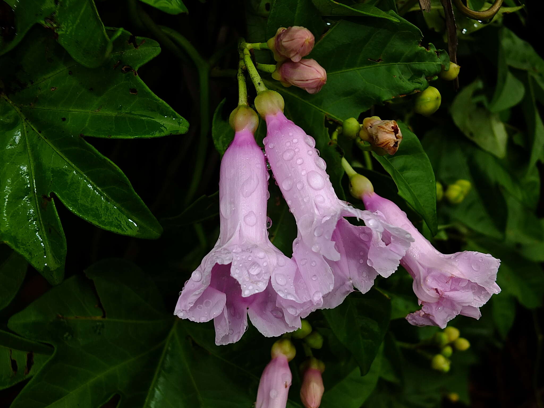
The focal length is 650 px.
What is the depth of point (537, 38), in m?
0.267
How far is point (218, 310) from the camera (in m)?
0.166
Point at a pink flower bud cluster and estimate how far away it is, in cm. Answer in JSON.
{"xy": [294, 61], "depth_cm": 17.3}
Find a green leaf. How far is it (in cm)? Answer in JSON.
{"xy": [366, 67], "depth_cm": 18.9}
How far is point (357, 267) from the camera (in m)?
0.174
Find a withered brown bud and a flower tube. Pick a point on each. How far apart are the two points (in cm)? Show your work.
Withered brown bud: at (381, 134), depth ≈ 17.5 cm
Flower tube: at (239, 249), depth ≈ 16.4 cm
Difference across the image ≈ 4.8 cm
Depth difference = 17.5 - 16.4 = 1.1 cm
Distance = √(difference across the image² + depth difference²) = √(4.8² + 1.1²) = 4.9 cm
